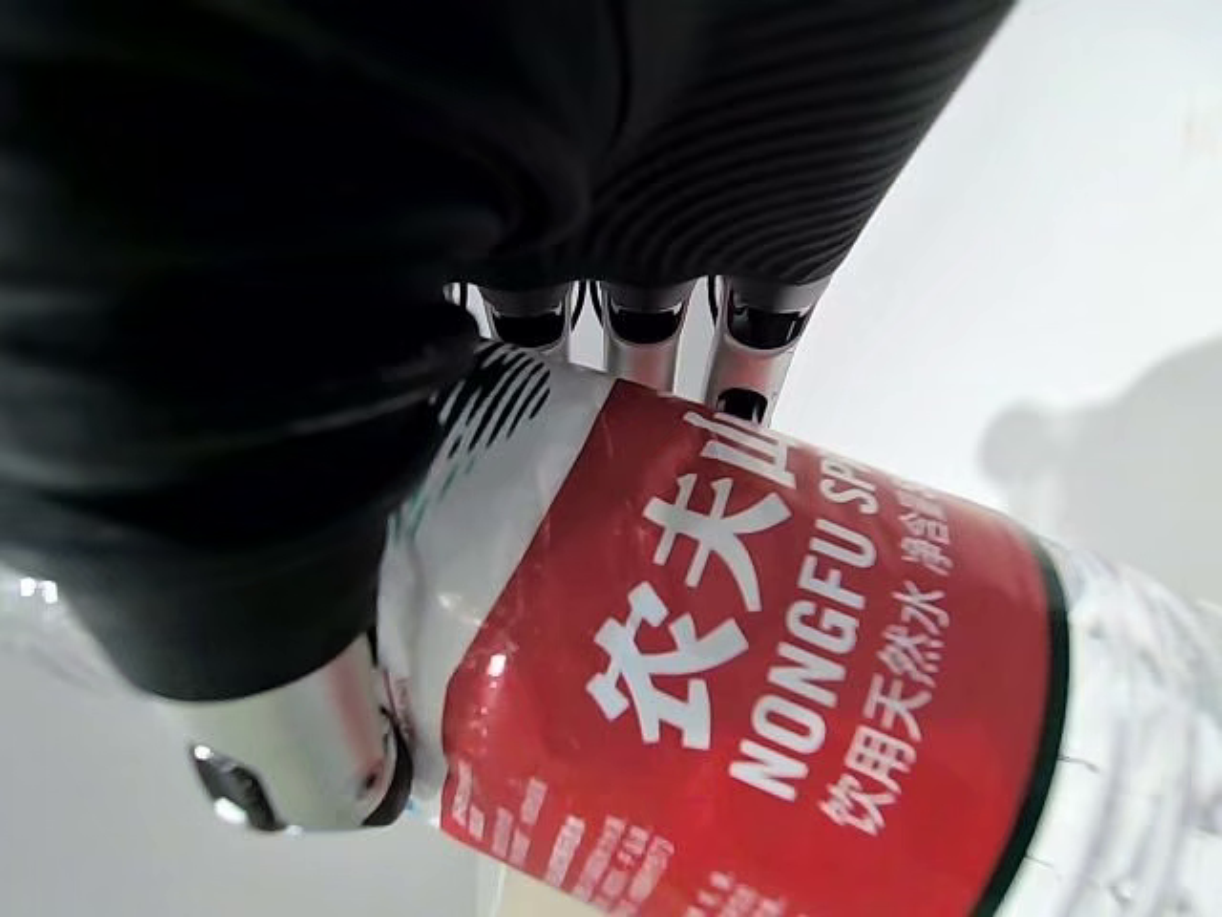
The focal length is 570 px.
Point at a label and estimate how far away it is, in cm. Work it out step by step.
Location: (757, 677)
Edges: (497, 601), (1041, 800)
Apparent size = √((1041 − 497)² + (800 − 601)²) = 579 px
Real size ≈ 7.3 cm
Distance from the camera = focal length × real size ÷ apparent size = 570 × 7.3 ÷ 579 = 7.2 cm
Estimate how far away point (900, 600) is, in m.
0.08
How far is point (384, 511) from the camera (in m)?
0.06
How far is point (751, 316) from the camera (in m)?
0.11
